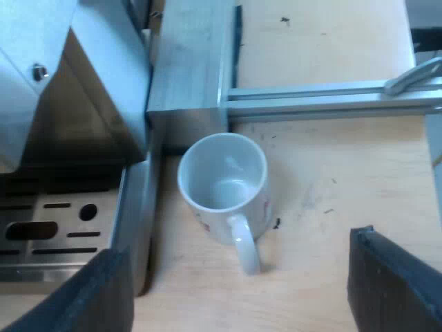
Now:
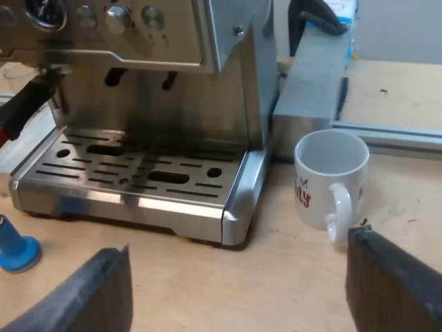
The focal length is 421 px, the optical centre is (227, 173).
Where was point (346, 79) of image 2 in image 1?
[239, 8]
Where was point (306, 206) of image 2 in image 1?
[208, 230]
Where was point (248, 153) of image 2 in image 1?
[126, 172]
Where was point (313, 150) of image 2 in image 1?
[204, 160]
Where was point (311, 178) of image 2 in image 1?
[204, 213]
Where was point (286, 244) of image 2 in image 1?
[194, 274]
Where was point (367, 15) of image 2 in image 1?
out of view
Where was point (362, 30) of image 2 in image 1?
out of view
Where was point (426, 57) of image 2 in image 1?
out of view
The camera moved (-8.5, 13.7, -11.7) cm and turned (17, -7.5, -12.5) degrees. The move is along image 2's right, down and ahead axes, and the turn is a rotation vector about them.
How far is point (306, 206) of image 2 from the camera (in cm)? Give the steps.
In image 1: (208, 230)
Lens distortion: small
Corrected for the turn = (208, 230) rotated by (-17, 7.5, 12.5) degrees = (236, 366)
Shift in y = 366 - 206 = 160 px
Pixels from centre = 366 - 173 = 193 px
Depth = (focal length * move down - pixels from centre * move ahead) / shift = (421 * 13.7 - 193 * (-11.7)) / 160 = (5767.7 - (-2258.1)) / 160 = 8025.8 / 160 = 50.2 cm
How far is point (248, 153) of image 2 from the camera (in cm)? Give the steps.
In image 1: (126, 172)
Lens distortion: small
Corrected for the turn = (126, 172) rotated by (-17, 7.5, 12.5) degrees = (169, 282)
Shift in y = 282 - 153 = 129 px
Pixels from centre = 282 - 173 = 109 px
Depth = (focal length * move down - pixels from centre * move ahead) / shift = (421 * 13.7 - 109 * (-11.7)) / 129 = (5767.7 - (-1275.3)) / 129 = 7043 / 129 = 54.6 cm
